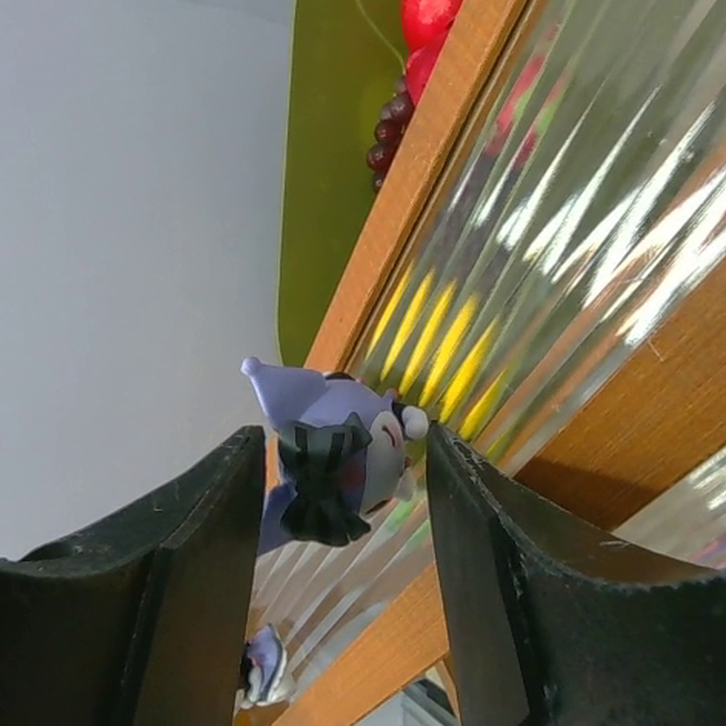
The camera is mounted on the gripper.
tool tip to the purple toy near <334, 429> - 1.3 centimeters.
